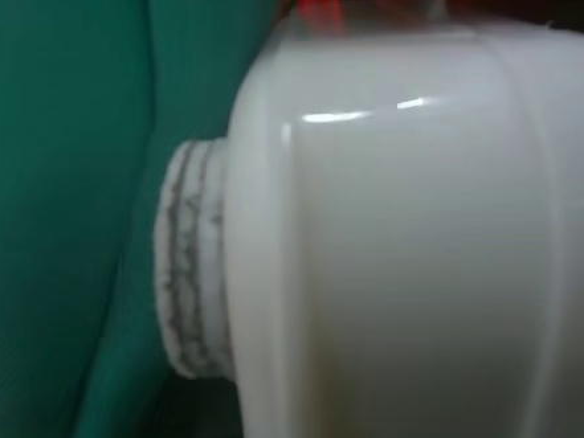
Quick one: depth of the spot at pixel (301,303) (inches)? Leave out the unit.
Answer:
2.2
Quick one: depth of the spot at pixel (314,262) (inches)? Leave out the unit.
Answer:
2.2
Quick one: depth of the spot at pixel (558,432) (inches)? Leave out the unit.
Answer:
2.2
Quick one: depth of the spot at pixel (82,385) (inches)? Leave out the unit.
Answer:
2.7
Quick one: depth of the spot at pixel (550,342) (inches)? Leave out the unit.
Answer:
2.2
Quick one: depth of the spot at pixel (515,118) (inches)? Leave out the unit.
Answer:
2.4
